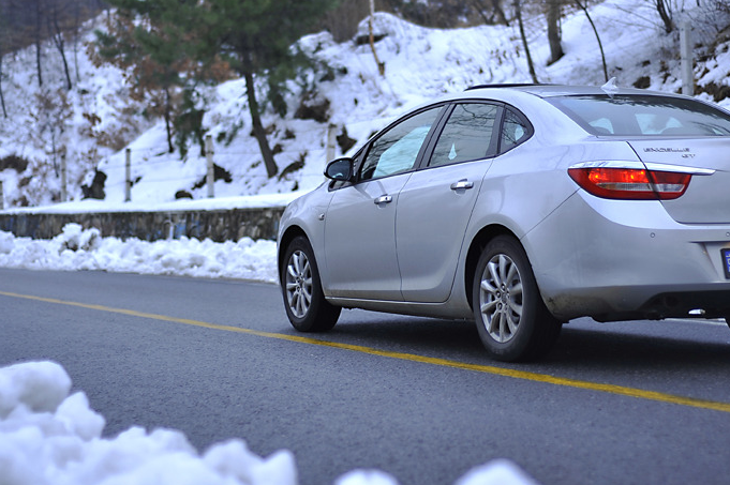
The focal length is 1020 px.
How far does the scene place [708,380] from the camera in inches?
209

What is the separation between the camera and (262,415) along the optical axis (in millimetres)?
4880

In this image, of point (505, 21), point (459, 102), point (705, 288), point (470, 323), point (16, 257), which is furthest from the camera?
point (505, 21)

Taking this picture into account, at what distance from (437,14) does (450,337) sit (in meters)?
40.7

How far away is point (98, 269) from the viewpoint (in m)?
18.2

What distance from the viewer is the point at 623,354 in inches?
251

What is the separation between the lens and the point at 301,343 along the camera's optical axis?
756 cm

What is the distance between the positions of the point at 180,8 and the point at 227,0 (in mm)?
1538

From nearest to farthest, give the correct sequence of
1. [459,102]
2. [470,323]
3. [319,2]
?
1. [459,102]
2. [470,323]
3. [319,2]

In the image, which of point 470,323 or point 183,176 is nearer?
point 470,323

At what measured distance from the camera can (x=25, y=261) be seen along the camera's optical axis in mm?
20377

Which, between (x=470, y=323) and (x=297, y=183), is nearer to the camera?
(x=470, y=323)

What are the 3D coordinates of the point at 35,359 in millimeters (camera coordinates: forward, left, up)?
(7013, 2226, -788)

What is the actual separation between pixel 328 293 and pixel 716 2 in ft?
52.4

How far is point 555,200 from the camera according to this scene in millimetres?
5537

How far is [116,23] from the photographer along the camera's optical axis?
160 feet

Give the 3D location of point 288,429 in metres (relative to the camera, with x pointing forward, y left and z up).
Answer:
(4.55, 0.33, -0.82)

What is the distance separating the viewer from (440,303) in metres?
6.58

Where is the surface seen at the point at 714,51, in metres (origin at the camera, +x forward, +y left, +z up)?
(19.27, -6.66, 3.63)

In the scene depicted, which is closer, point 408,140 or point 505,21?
point 408,140

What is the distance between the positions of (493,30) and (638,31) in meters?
12.8

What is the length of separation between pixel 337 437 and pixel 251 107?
31.0 m

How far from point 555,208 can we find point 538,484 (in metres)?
2.31
